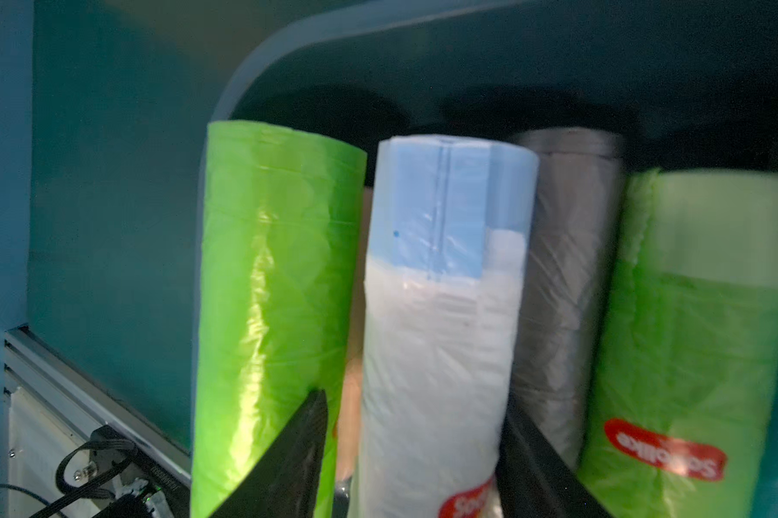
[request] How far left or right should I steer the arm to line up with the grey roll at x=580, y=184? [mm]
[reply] Just about 49 mm to the right.
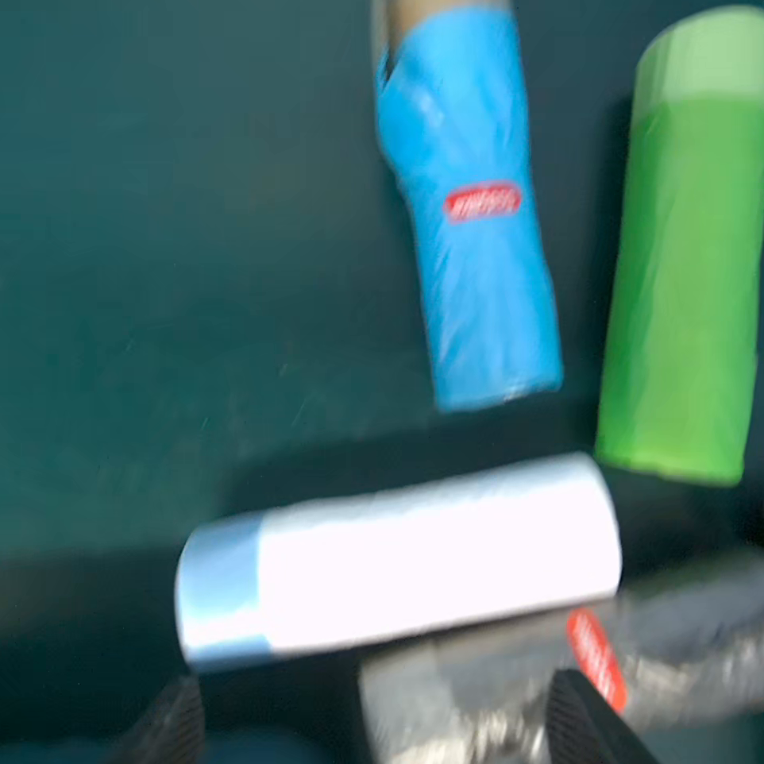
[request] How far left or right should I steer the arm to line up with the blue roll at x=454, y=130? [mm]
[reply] Just about 30 mm to the right.
